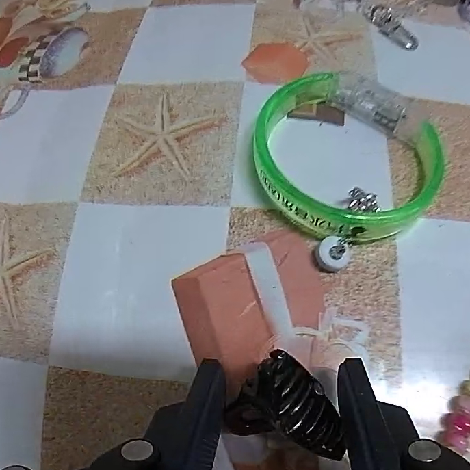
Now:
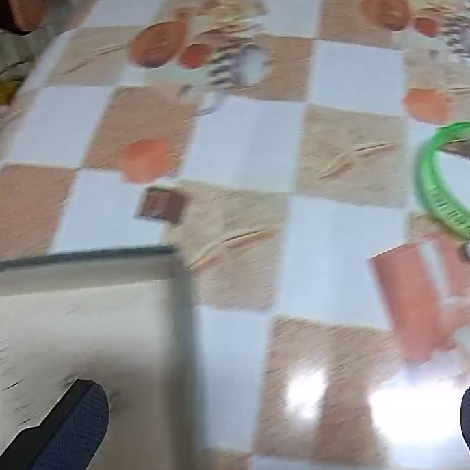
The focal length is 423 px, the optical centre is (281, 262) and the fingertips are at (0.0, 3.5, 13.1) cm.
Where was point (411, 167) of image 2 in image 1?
[243, 144]
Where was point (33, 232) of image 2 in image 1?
out of view
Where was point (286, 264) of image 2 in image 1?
[66, 296]
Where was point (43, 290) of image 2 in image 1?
out of view
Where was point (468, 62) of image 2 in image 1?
[346, 7]
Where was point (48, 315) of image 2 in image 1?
out of view
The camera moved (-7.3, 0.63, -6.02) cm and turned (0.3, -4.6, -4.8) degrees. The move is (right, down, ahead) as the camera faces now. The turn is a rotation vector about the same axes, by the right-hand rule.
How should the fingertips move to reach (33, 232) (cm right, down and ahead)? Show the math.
Same point in image 1: out of view, so can't triangulate
Depth by eye ~ 21.2 cm
Right of the camera ~ -14.2 cm
Down from the camera ~ -1.7 cm
From the fingertips = (right, down, depth) - fingertips = (-14.2, -1.7, 21.2) - (0.0, 3.5, 13.1) = (-14.2, -5.2, 8.1) cm
Is that point where the fingertips would close? no
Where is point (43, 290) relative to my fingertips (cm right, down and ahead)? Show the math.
Same point in image 1: out of view, so can't triangulate
Depth by eye ~ 19.4 cm
Right of the camera ~ -12.3 cm
Down from the camera ~ 1.5 cm
From the fingertips = (right, down, depth) - fingertips = (-12.3, 1.5, 19.4) - (0.0, 3.5, 13.1) = (-12.3, -2.0, 6.3) cm
Is that point where the fingertips would close? no
